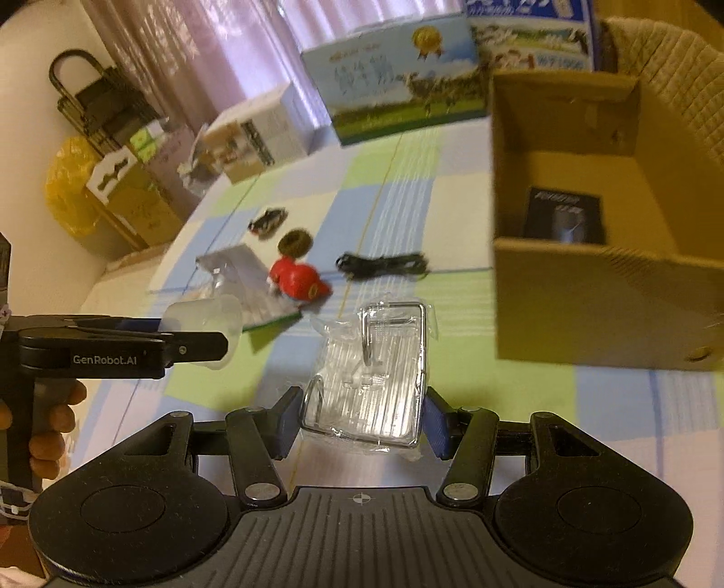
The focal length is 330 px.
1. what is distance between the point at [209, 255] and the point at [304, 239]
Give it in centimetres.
~13.1 cm.
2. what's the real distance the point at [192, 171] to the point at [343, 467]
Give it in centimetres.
~121.3 cm.
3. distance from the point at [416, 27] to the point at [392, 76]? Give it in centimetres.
~9.8 cm.
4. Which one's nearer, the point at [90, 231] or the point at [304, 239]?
The point at [304, 239].
